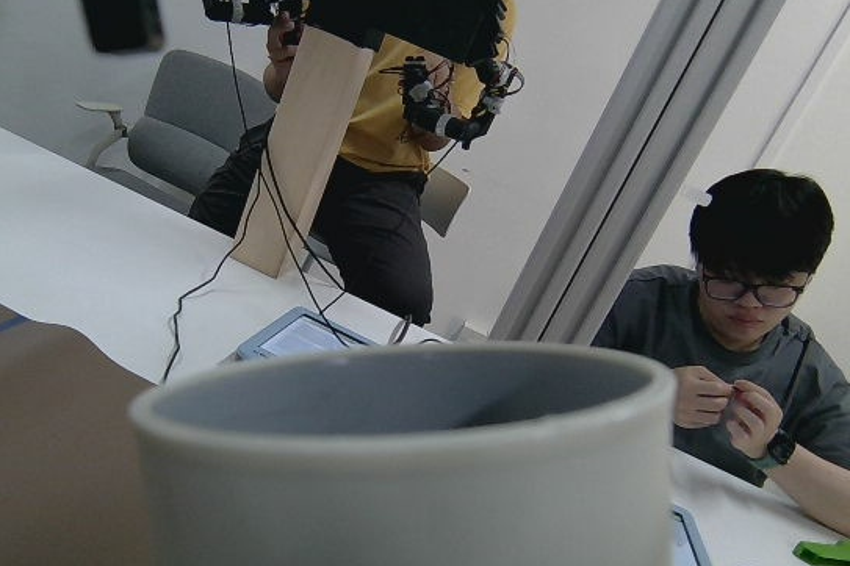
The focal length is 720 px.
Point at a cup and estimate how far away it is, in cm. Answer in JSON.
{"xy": [417, 518], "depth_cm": 9.8}
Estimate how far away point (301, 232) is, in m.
1.227
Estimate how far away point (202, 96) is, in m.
2.415
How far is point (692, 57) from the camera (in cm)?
41.7
